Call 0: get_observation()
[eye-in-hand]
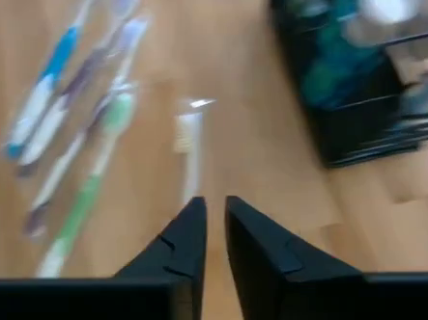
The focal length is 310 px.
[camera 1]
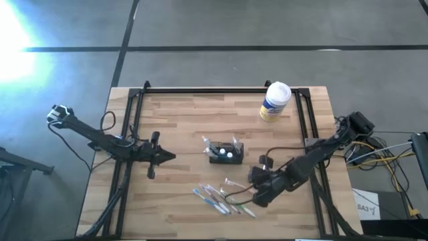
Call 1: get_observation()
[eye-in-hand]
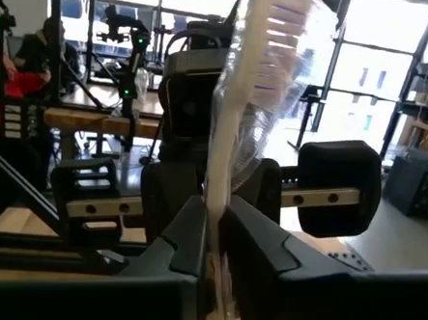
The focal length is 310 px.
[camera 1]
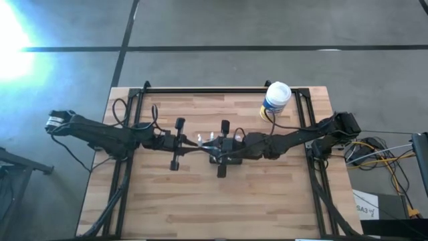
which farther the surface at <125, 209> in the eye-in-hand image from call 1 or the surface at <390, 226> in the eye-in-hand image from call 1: the surface at <390, 226> in the eye-in-hand image from call 1
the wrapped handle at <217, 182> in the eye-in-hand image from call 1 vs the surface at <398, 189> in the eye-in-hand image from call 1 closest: the wrapped handle at <217, 182> in the eye-in-hand image from call 1
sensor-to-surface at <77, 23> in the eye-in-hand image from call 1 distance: 330 cm
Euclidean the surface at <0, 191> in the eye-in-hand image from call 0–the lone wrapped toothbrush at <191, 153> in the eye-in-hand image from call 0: 15 cm
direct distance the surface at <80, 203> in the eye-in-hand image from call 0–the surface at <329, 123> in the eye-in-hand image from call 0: 19 cm
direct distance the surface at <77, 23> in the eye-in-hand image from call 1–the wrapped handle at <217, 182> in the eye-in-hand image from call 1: 383 cm
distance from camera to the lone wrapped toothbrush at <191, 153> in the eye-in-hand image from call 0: 24 cm
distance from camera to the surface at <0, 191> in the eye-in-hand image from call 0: 22 cm
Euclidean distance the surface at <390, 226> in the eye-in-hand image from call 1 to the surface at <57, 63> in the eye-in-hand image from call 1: 276 cm
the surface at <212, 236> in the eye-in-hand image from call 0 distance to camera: 23 cm
